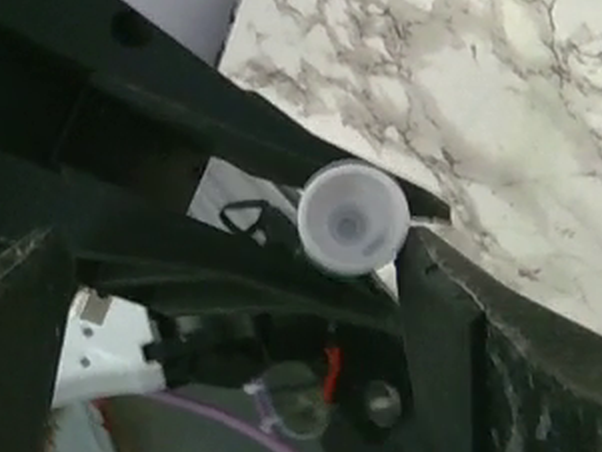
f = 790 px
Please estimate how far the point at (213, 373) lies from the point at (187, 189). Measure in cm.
Approximately 30.2 cm.

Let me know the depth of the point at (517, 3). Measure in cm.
Approximately 45.0 cm.

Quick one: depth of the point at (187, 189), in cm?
Approximately 21.9 cm.

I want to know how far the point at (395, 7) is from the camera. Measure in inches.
Approximately 20.8 in.

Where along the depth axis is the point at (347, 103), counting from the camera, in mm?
Approximately 571 mm.

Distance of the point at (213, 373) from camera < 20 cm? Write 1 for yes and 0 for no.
0

